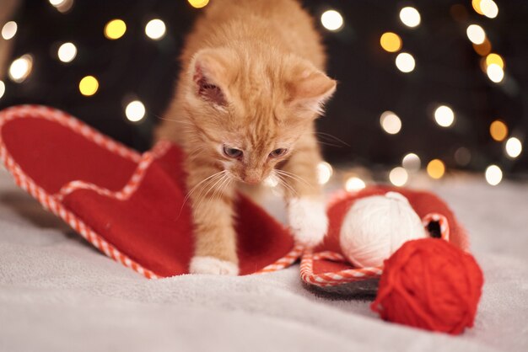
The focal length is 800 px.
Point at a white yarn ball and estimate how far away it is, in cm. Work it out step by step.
Location: (378, 228)
Endpoints: (342, 250), (412, 208)
Size in pixels = sqrt((412 - 342)^2 + (250 - 208)^2) = 82 px
Real size: about 5.4 cm
Depth = focal length * real size / size in pixels = 800 * 5.4 / 82 = 52.7 cm
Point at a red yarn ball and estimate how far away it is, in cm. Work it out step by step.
Location: (429, 286)
Endpoints: (379, 285), (481, 288)
Size in pixels = sqrt((481 - 379)^2 + (288 - 285)^2) = 102 px
Real size: about 5.7 cm
Depth = focal length * real size / size in pixels = 800 * 5.7 / 102 = 44.7 cm
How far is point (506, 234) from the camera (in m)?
0.704
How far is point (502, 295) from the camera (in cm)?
51.8
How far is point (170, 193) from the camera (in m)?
0.609
